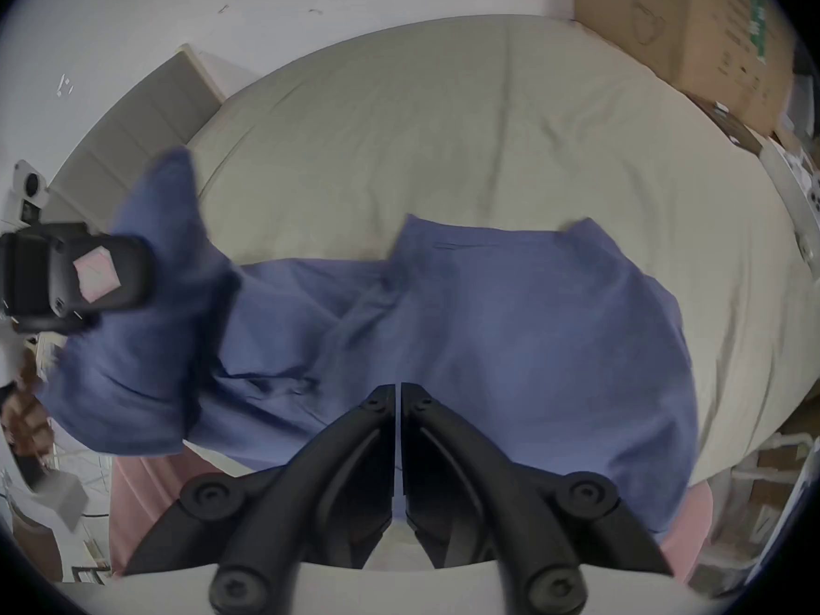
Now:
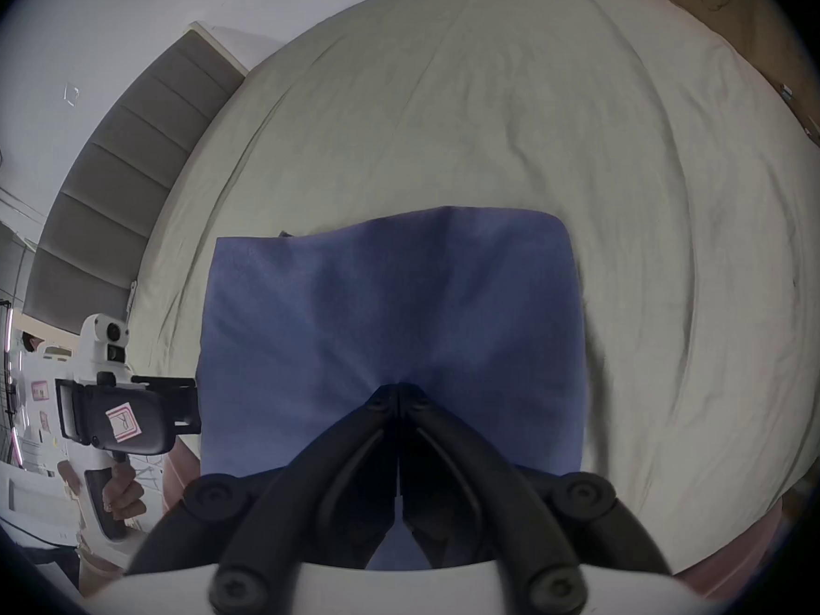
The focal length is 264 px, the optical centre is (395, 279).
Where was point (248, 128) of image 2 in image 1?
[215, 158]
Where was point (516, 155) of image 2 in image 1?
[366, 188]
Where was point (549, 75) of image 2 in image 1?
[417, 126]
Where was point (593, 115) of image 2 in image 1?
[432, 154]
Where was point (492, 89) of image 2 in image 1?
[372, 141]
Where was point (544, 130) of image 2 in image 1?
[391, 169]
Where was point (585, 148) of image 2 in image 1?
[414, 178]
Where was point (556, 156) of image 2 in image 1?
[391, 186]
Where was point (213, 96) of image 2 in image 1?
[190, 120]
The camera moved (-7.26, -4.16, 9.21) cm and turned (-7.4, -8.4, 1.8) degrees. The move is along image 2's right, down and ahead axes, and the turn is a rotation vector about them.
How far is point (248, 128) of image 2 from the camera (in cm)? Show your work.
In image 1: (215, 158)
Lens distortion: too large to triangulate
Depth ≈ 37.7 cm
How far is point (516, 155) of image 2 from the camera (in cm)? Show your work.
In image 1: (366, 188)
Lens distortion: too large to triangulate
Depth ≈ 14.5 cm
